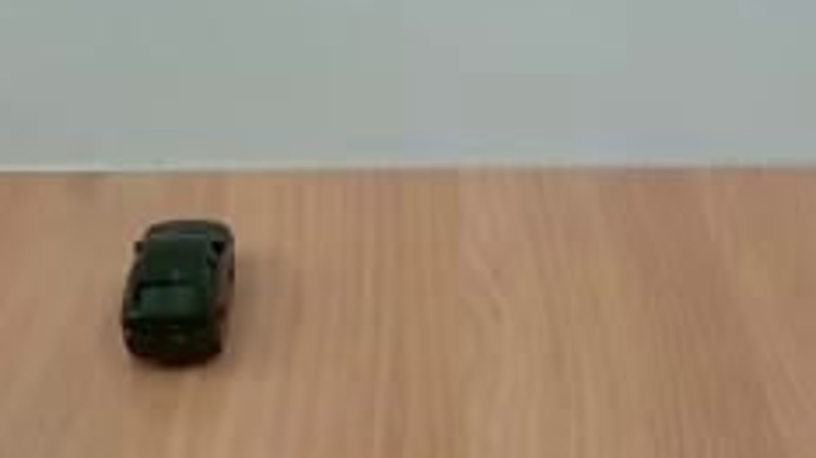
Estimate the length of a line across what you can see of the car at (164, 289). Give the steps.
Actual size ≈ 2.9 cm
Endpoints: (123, 286), (227, 296)
Size in pixels = √((227 − 123)² + (296 − 286)²) = 104 px
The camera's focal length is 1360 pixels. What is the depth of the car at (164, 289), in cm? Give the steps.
Distance from the camera = focal length × actual size ÷ size in pixels = 1360 × 2.9 ÷ 104 = 37.9 cm
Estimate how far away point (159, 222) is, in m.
0.451
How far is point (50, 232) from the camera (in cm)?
44.5
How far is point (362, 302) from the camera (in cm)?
41.3
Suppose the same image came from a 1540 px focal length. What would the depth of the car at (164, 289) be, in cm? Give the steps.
Distance from the camera = focal length × actual size ÷ size in pixels = 1540 × 2.9 ÷ 104 = 42.9 cm
